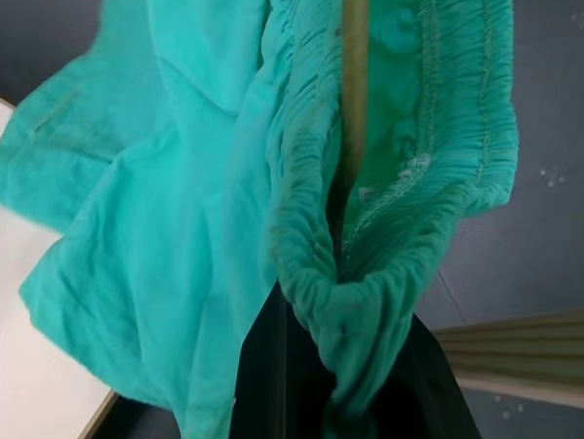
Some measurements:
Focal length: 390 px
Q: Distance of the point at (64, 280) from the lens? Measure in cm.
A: Around 19 cm.
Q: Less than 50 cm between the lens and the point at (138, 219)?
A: yes
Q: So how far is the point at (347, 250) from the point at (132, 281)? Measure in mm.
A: Looks like 146 mm.
